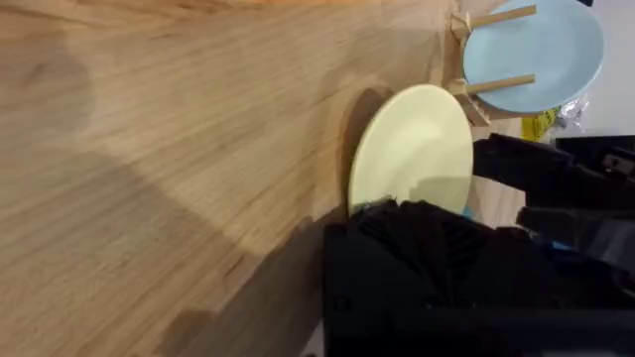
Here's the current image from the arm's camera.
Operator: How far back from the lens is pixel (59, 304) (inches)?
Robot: Approximately 3.3in.
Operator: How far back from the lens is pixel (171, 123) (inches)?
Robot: Approximately 4.2in.
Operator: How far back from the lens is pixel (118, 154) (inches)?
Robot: Approximately 3.7in.
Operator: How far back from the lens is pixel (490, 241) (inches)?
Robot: Approximately 6.2in.
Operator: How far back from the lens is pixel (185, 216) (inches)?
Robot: Approximately 4.4in.
